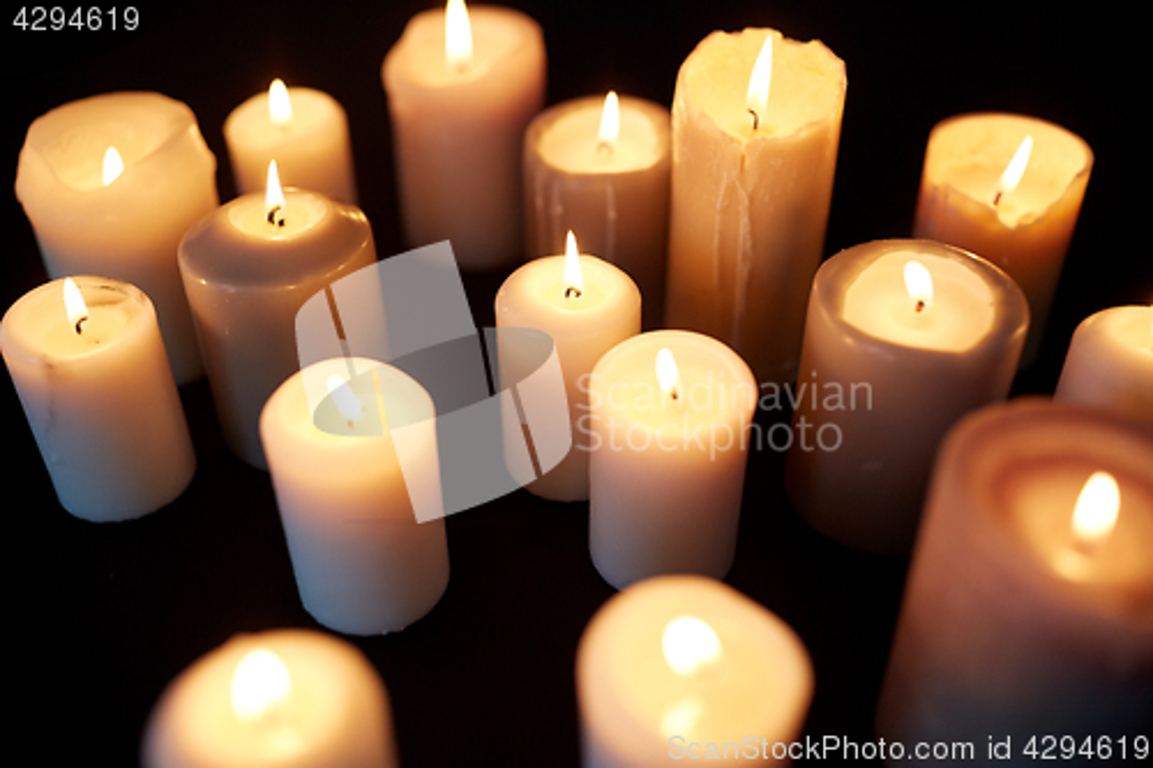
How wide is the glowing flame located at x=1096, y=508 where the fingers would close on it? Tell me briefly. roughly 0.01m
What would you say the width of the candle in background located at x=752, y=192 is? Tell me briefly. Probably around 0.06m.
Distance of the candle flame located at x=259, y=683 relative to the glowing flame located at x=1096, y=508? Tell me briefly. Close to 0.24m.
